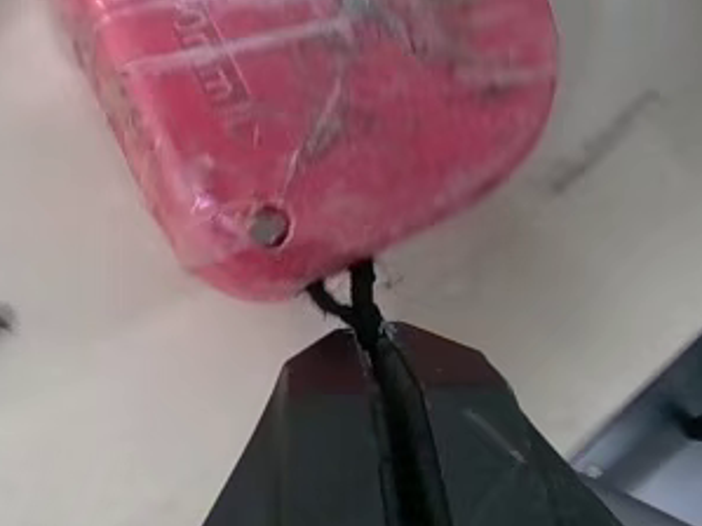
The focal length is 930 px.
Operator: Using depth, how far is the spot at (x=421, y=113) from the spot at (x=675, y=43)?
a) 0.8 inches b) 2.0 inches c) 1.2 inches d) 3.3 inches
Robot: b
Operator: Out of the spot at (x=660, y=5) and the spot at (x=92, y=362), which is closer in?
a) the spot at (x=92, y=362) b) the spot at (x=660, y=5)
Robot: a
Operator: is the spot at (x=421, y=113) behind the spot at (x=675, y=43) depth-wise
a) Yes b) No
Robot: b
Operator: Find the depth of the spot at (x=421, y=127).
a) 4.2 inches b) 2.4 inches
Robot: a
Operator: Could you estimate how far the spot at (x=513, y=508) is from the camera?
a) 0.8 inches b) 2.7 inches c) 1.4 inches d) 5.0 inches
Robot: b
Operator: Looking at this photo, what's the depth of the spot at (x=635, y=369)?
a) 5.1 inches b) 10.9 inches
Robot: a
